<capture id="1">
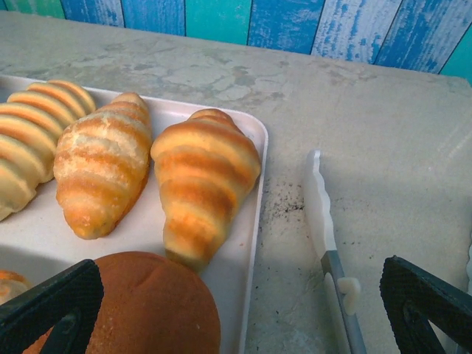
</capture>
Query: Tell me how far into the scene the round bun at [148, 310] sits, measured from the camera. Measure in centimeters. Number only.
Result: 12.5
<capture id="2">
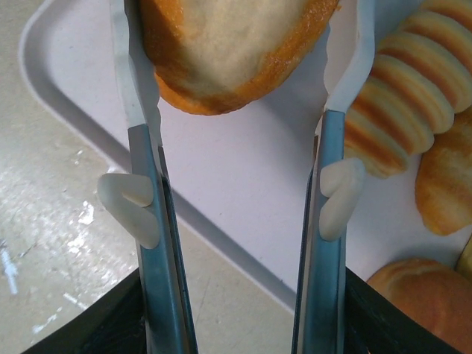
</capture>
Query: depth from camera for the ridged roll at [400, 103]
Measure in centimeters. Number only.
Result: 16.5
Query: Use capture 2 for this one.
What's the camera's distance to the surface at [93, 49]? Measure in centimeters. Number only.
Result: 17.1
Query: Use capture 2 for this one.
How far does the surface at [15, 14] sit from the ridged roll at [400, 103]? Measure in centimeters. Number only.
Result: 22.5
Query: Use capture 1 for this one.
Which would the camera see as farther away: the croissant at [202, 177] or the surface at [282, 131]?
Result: surface at [282, 131]
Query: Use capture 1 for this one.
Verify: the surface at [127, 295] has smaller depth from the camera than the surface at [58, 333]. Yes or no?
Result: No
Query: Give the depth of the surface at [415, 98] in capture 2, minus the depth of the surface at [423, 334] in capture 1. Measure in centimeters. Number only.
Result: 8.5
